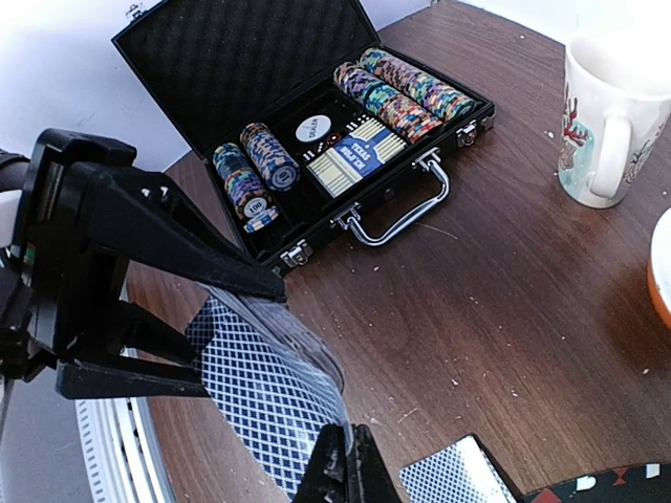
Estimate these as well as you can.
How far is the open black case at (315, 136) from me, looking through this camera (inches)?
about 16.5 inches
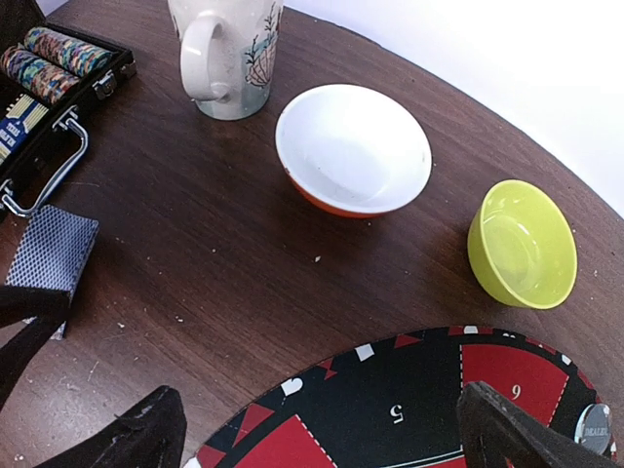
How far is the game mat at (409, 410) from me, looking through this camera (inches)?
about 8.4 inches
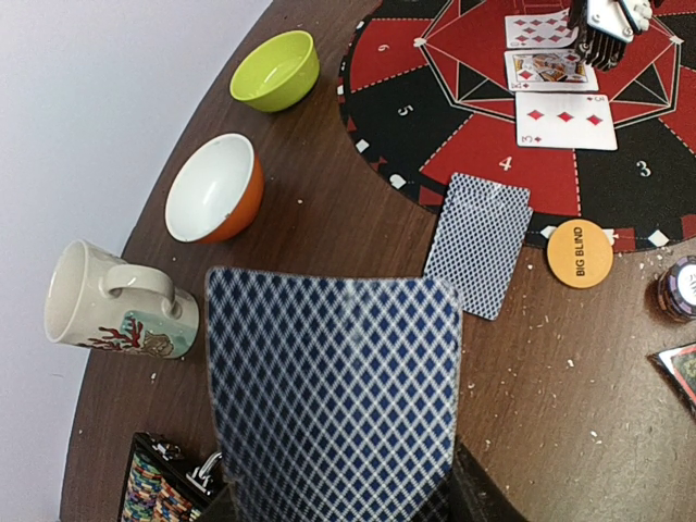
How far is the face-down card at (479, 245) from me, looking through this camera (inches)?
about 10.0 inches
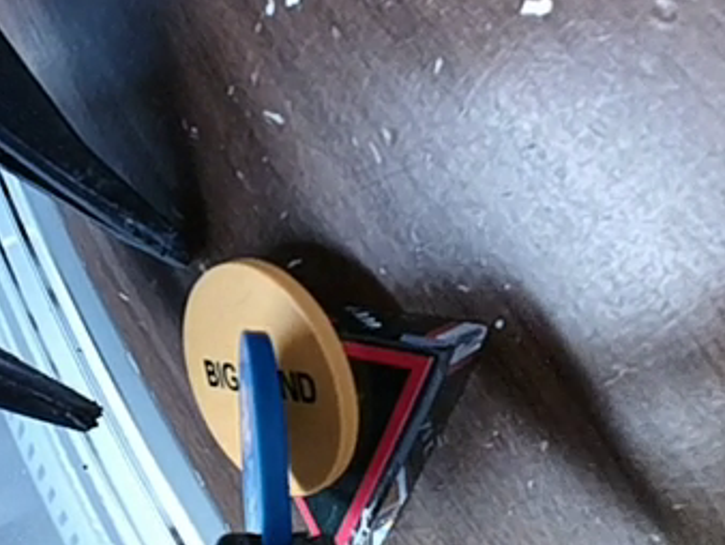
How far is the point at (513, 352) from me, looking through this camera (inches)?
about 4.4 inches
